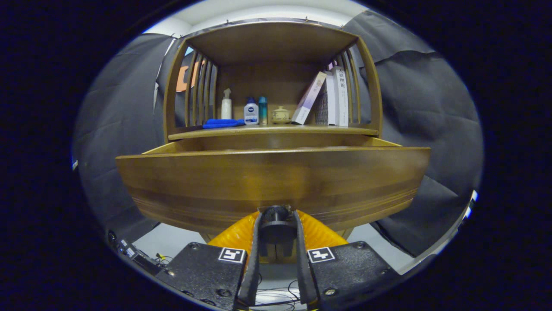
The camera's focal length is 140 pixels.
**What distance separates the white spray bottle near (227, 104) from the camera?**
20.6 inches

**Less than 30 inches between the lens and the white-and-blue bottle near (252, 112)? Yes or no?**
Yes

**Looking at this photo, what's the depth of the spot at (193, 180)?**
5.0 inches

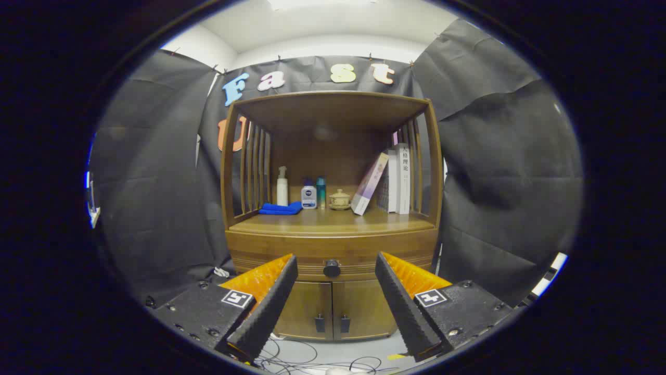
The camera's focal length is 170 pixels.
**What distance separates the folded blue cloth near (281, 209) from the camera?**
21.9 inches

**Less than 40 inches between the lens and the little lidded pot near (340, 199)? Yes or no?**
Yes

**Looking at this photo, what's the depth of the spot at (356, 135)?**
27.6 inches

